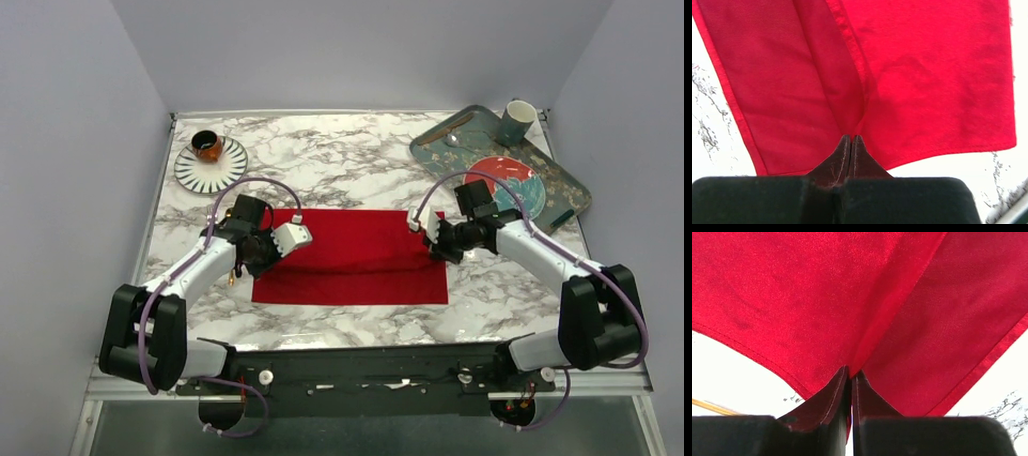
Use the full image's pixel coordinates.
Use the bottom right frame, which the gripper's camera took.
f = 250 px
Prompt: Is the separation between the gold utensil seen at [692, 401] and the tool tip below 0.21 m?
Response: Yes

